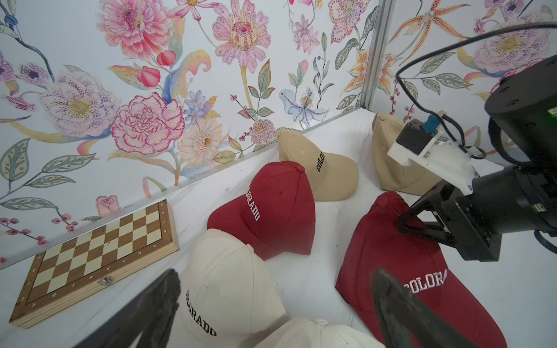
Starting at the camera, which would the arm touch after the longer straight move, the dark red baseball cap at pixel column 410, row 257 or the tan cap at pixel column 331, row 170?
The tan cap.
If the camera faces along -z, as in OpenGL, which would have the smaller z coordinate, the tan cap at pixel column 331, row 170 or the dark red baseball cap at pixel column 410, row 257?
The tan cap.
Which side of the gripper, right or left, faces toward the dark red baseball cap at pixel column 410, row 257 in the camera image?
Right.
